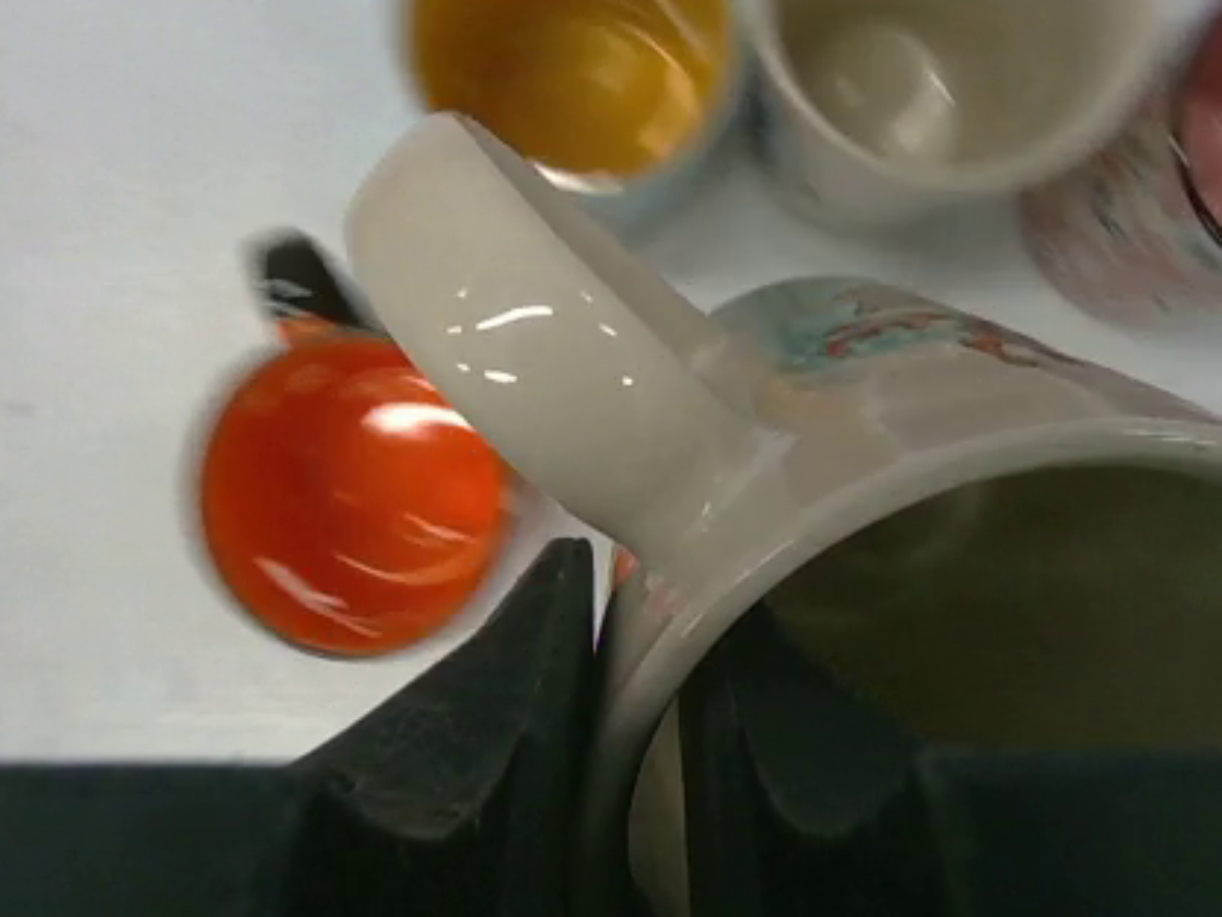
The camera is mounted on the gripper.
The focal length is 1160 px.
A gripper closing on the handle at 568,354 needs an opening of about 0.023 m.
The scene depth at the cream mug at 1020,542 is 0.198 m.
The longest side of the handle at 568,354 is approximately 0.046 m.
The camera's distance to the handle at 568,354 comes out to 0.108 m.
